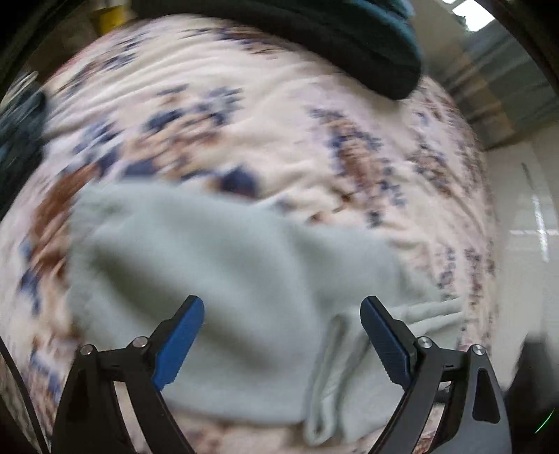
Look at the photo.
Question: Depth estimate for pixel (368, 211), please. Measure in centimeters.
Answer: Roughly 30.8 centimeters.

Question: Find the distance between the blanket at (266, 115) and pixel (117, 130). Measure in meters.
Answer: Roughly 0.204 meters.

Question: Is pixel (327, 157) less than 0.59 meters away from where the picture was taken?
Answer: Yep.

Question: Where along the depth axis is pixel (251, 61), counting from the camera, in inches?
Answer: Roughly 10.9 inches.

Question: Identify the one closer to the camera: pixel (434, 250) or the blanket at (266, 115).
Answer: The blanket at (266, 115).

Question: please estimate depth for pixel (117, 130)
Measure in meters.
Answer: Roughly 0.182 meters.

